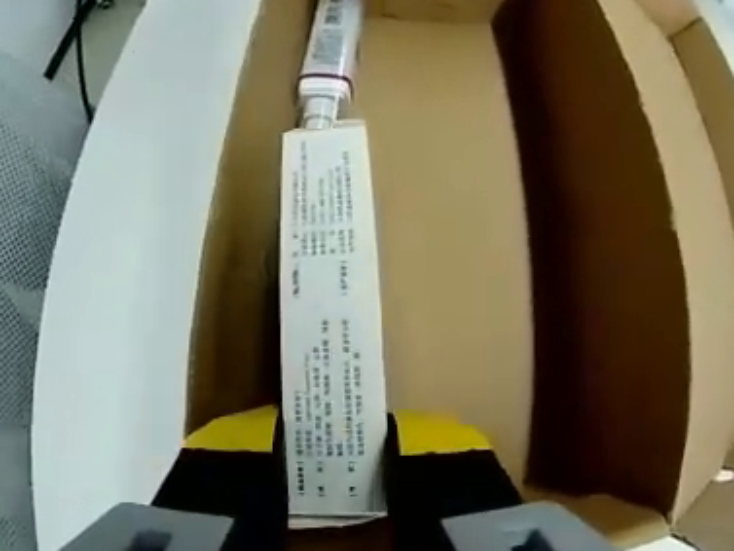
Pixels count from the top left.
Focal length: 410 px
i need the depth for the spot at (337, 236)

I'd say 11 centimetres.

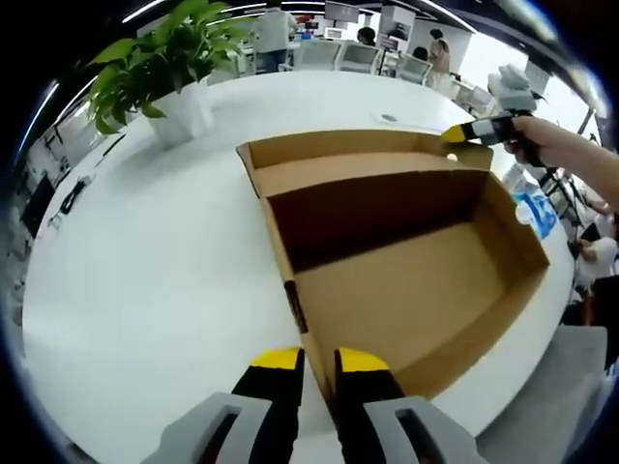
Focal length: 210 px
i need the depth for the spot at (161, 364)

I'd say 14 centimetres.

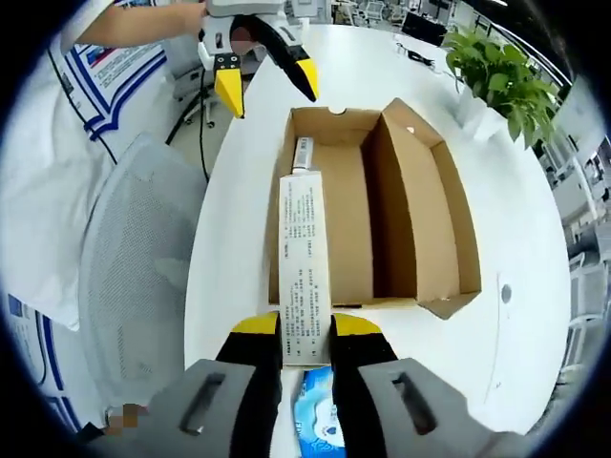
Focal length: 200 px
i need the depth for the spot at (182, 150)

I'd say 144 centimetres.

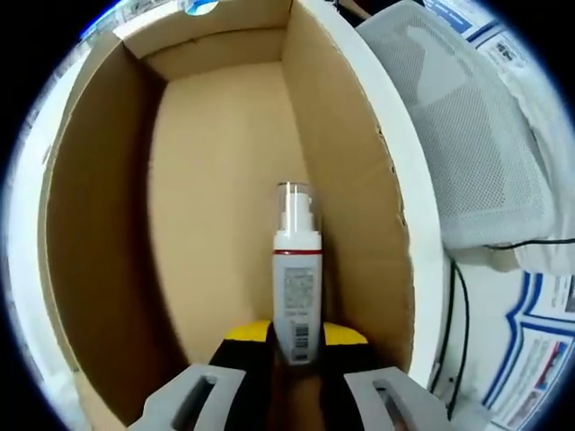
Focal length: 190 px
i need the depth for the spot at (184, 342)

I'd say 11 centimetres.

